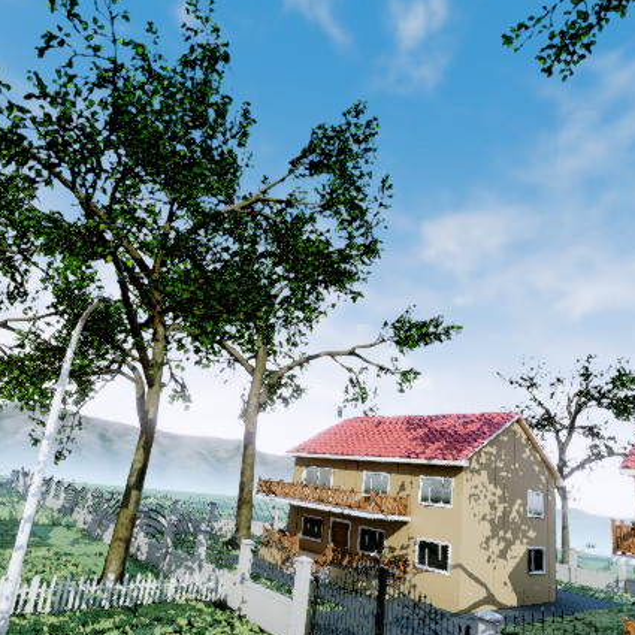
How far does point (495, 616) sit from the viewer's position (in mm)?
10097

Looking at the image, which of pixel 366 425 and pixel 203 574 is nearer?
pixel 203 574

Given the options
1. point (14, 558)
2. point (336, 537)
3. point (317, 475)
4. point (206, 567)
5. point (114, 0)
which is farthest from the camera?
point (317, 475)

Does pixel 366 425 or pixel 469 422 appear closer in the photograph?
pixel 469 422

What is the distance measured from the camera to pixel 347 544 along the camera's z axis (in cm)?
2652

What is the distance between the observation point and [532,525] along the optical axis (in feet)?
85.9

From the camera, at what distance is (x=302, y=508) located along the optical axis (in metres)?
30.1

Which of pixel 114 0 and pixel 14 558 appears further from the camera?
pixel 14 558

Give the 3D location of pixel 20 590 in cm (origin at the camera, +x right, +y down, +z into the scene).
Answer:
(-871, 806, 1324)

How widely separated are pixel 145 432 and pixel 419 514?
46.3ft

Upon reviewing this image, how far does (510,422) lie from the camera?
2586cm

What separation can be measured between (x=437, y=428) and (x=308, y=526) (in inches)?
403

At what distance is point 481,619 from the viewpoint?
10.2m

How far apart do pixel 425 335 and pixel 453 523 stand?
805 inches

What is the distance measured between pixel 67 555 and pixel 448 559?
18.1 metres

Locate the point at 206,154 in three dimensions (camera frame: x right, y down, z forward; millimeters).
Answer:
(-4503, -6478, 19947)

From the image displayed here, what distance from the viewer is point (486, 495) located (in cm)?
2365

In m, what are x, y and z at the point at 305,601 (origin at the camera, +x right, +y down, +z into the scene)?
(-0.38, 8.98, 14.33)

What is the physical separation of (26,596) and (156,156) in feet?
50.5

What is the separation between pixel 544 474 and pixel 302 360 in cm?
1813

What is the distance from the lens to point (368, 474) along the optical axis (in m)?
27.0

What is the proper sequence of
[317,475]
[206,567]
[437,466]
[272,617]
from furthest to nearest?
[317,475] → [437,466] → [206,567] → [272,617]

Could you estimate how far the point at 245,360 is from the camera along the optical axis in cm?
3593
